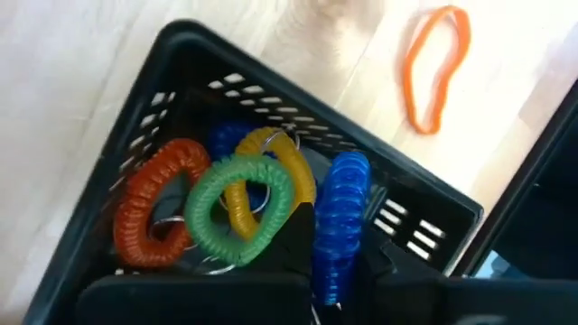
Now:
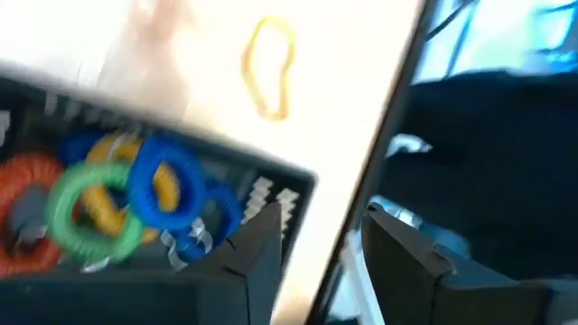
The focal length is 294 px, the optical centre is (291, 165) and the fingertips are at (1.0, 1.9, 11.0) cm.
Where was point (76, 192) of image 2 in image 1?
[217, 187]
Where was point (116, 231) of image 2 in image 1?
[247, 234]
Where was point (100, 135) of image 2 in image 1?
[251, 129]
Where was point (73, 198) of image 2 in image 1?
[214, 193]
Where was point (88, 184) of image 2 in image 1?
[231, 180]
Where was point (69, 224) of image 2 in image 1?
[205, 219]
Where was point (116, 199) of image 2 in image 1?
[252, 199]
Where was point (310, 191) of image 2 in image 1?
[473, 227]
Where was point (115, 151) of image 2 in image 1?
[265, 146]
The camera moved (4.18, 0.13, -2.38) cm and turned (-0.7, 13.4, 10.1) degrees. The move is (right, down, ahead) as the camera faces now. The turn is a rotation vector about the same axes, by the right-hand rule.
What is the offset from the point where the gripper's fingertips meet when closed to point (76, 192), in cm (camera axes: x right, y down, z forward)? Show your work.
Same point in image 1: (217, 187)
Lens distortion: small
Without the rotation = (217, 187) rotated by (0.7, -13.4, -10.1) degrees = (144, 205)
Shift in x = 144 - 76 = 68 px
Pixels from centre = 144 - 291 = -147 px
Depth = (focal length · move right - pixels from centre · move ahead) / shift = (294 · 4.18 - (-147) · (-2.38)) / 68 = (1228.92 - 349.86) / 68 = 879.06 / 68 = 12.9 cm
Right of the camera ≈ -9.6 cm
Down from the camera ≈ 1.2 cm
From the fingertips = (right, down, depth) - fingertips = (-9.6, 1.2, 12.9) - (1.0, 1.9, 11.0) = (-10.6, -0.7, 1.9) cm
Is that point where the fingertips would close? no
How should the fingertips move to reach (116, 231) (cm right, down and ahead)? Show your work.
Same point in image 1: (247, 234)
Lens distortion: small
Without the rotation = (247, 234) rotated by (0.7, -13.4, -10.1) degrees = (187, 248)
Shift in x = 187 - 116 = 71 px
Pixels from centre = 187 - 291 = -104 px
Depth = (focal length · move right - pixels from centre · move ahead) / shift = (294 · 4.18 - (-104) · (-2.38)) / 71 = (1228.92 - 247.52) / 71 = 981.4 / 71 = 13.8 cm
Right of the camera = (x - centre x) · depth / focal length = (116 - 291) · 13.8 / 294 = -8.2 cm
Down from the camera = (y - centre y) · depth / focal length = (231 - 165) · 13.8 / 294 = 3.1 cm
From the fingertips = (right, down, depth) - fingertips = (-8.2, 3.1, 13.8) - (1.0, 1.9, 11.0) = (-9.2, 1.2, 2.8) cm
Is that point where the fingertips would close? no
